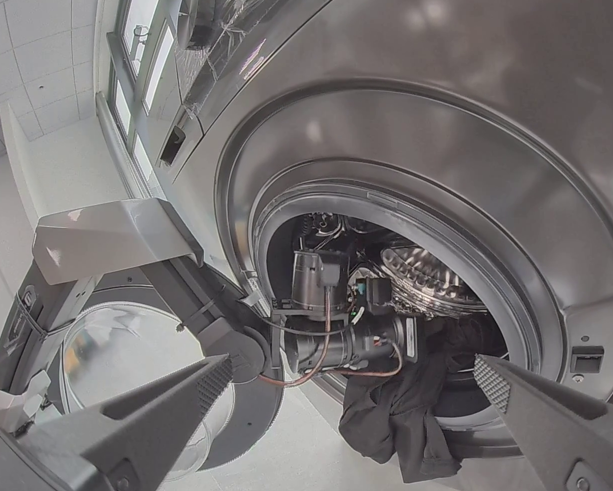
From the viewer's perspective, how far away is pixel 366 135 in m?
0.143

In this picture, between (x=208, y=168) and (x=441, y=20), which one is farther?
(x=208, y=168)

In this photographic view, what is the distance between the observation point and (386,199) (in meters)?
0.151

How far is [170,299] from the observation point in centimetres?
22.0

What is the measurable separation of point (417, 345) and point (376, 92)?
0.246 meters

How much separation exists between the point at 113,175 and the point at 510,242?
3909 mm

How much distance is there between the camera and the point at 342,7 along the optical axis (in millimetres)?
99

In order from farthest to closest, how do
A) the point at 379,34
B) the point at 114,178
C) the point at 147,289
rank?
the point at 114,178
the point at 147,289
the point at 379,34

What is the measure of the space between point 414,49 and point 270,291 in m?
0.310

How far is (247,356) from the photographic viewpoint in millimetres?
236

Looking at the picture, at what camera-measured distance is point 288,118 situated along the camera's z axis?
0.567 ft

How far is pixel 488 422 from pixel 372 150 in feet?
0.936

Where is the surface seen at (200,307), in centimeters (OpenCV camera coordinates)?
(-9.5, 5.5, 22.6)

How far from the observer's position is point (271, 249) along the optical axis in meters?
0.301

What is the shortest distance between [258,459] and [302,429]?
0.160 metres

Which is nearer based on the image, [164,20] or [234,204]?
[234,204]

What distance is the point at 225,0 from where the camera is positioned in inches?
5.49

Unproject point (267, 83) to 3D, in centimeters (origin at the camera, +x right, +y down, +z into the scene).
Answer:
(-2.9, -10.9, 16.0)

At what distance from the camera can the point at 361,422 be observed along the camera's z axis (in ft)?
1.009

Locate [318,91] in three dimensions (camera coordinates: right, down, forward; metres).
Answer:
(0.005, -0.092, 0.141)

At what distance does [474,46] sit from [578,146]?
0.060 m

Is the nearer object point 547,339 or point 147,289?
point 547,339

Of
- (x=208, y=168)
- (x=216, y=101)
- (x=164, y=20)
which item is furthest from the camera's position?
(x=164, y=20)
